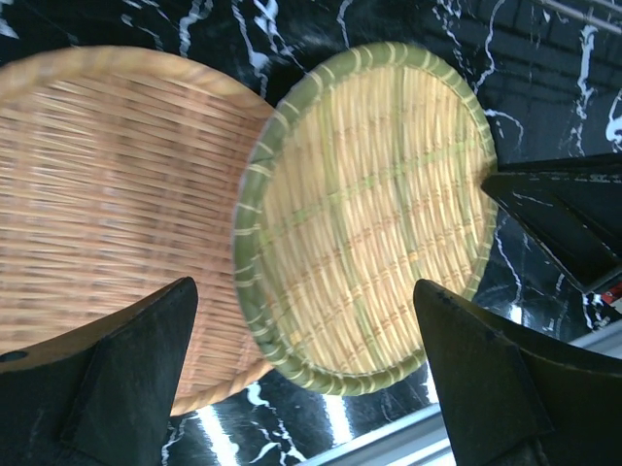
Are the camera and the surface at column 196, row 182 separated by more than 90 millimetres?
Yep
How far does the surface at column 233, row 106 lie from the point of view of this shot (millimetres)? A rough figure will do.
161 millimetres
Estimate how far from the lens the surface at column 345, row 164 is. Use millimetres. A rough figure will do.
180 millimetres
At what distance from the camera does the surface at column 283, row 289 appear (millimetres)? A rough figure will do.
172 millimetres
